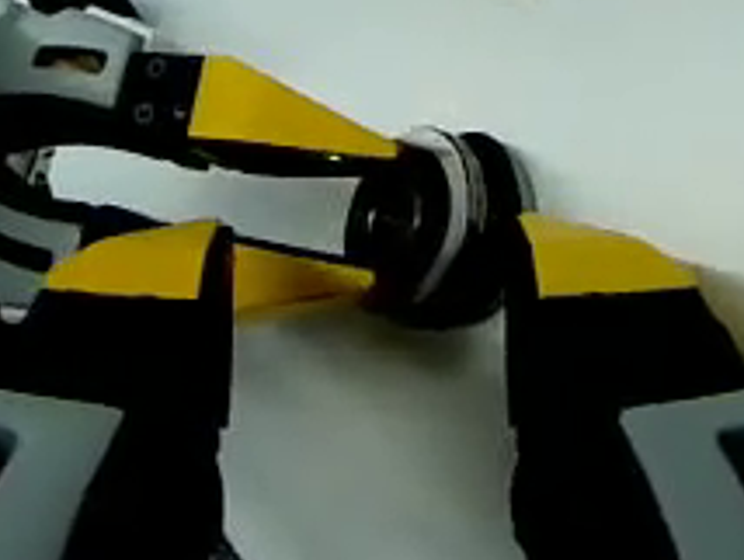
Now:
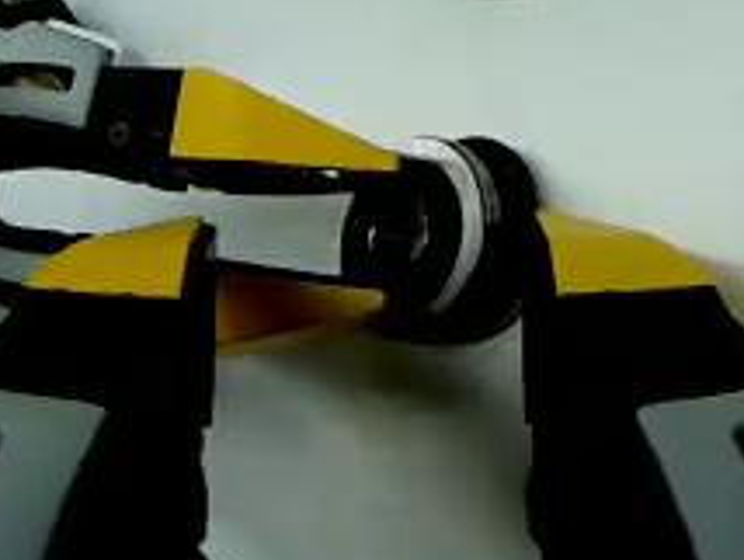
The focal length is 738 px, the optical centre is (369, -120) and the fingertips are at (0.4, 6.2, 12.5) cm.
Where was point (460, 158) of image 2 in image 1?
[454, 149]
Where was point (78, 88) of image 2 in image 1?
[109, 71]
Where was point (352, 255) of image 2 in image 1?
[354, 236]
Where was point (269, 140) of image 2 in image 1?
[280, 125]
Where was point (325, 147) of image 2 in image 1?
[331, 134]
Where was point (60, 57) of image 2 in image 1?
[95, 41]
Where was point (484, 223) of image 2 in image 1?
[469, 215]
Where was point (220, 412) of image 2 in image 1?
[237, 398]
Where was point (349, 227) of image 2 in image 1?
[353, 210]
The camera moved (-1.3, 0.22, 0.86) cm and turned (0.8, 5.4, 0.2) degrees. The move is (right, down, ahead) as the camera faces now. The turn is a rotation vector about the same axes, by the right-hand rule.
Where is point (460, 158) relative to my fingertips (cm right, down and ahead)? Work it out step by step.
Same point in image 1: (454, 149)
Lens distortion: significant, but it mostly cancels in the depth
Without the rotation = (454, 149) rotated by (-0.8, -5.4, -0.2) degrees = (385, 159)
Shift in x = 385 − 460 = -75 px
Pixels from centre = 385 − 369 = 16 px
Depth = (focal length × move right − pixels from centre × move ahead) / shift = (738 × (-1.3) − 16 × 0.86) / (-75) = (-959.4 − 13.76) / (-75) = -973.16 / (-75) = 13.0 cm
Right of the camera ≈ 1.7 cm
Down from the camera ≈ 5.2 cm
Offset = (right, down, depth) − fingertips = (1.7, 5.2, 13.0) − (0.4, 6.2, 12.5) = (1.3, -1.0, 0.5) cm
Would the fingertips close on that exact spot? yes
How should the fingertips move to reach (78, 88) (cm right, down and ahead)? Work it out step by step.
Same point in image 1: (109, 71)
Lens distortion: too large to triangulate
Estimated depth ≈ 15.2 cm
Right of the camera ≈ -6.5 cm
Down from the camera ≈ 4.7 cm
Offset = (right, down, depth) − fingertips = (-6.5, 4.7, 15.2) − (0.4, 6.2, 12.5) = (-6.9, -1.5, 2.7) cm
Would the fingertips close on that exact spot? no
